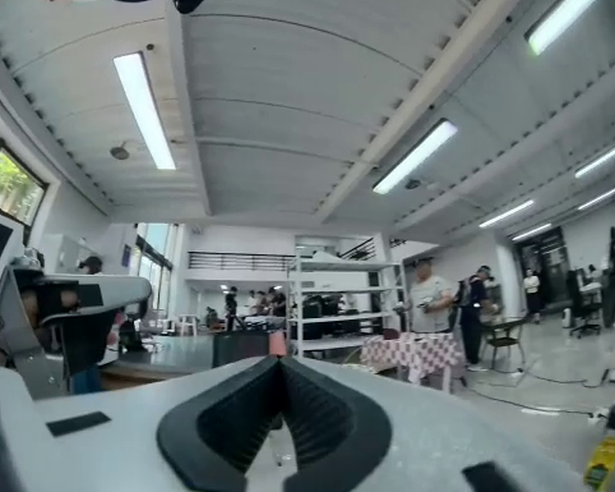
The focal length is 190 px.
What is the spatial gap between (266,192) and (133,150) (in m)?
1.879

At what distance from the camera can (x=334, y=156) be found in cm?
225.0

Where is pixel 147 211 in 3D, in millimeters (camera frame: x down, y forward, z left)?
(-642, 2554, 2664)

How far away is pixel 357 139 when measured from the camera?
206.0cm

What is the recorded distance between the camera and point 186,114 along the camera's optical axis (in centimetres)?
124.9

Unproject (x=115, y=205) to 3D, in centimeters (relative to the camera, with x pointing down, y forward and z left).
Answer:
(-80.8, 235.7, 331.5)

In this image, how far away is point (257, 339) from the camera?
1435 millimetres

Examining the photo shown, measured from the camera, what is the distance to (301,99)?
1536 mm

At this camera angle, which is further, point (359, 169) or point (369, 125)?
point (359, 169)

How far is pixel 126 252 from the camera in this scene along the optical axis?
9.564ft

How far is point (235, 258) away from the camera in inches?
232.66

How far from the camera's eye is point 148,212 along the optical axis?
2556mm

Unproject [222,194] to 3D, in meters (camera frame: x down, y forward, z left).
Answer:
(-0.811, 2.736, 1.288)

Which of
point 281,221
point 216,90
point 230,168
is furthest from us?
point 281,221

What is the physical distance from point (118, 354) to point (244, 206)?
344.0cm

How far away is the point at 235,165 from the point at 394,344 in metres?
2.720

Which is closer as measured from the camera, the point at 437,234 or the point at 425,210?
the point at 425,210

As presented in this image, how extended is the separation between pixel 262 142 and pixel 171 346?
4.389 metres

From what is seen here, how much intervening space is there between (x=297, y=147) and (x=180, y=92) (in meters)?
1.313

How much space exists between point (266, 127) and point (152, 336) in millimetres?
4862

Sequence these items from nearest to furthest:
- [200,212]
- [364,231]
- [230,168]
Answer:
[230,168], [200,212], [364,231]

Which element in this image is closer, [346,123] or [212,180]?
[346,123]

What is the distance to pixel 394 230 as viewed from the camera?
4110mm
